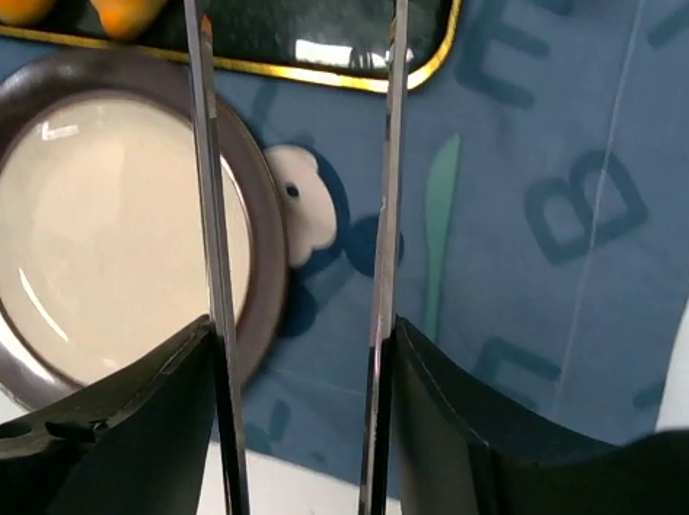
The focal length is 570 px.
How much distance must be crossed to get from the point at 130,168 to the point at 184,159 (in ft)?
0.117

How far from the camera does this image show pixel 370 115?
302 mm

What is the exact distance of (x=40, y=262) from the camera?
0.347 metres

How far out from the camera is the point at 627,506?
3.8 cm

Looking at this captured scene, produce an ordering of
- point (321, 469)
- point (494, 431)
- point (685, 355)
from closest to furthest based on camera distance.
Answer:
1. point (494, 431)
2. point (685, 355)
3. point (321, 469)

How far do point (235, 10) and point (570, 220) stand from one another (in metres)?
0.210

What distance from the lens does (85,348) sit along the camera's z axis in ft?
1.133

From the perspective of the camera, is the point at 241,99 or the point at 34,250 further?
the point at 34,250

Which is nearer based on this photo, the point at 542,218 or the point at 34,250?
the point at 542,218

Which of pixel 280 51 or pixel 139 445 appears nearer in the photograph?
pixel 139 445

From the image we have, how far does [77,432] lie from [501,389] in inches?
10.49

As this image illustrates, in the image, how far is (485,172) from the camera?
293mm

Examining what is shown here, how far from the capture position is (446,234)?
301 millimetres

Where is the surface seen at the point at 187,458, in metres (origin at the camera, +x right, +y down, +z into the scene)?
(-0.031, 0.040, 0.112)

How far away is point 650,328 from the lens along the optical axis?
0.945 ft

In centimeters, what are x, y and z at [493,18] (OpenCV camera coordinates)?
(7.3, -11.8, 28.4)

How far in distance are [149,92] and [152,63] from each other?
0.016 meters

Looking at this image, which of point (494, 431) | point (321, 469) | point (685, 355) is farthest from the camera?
point (321, 469)

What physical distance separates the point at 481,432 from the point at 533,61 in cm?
25.0

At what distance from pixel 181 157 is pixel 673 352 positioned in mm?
279

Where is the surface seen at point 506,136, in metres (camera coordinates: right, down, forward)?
(0.081, -0.061, 0.289)

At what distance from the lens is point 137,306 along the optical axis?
0.336 meters

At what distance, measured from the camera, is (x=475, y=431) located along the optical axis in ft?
0.252
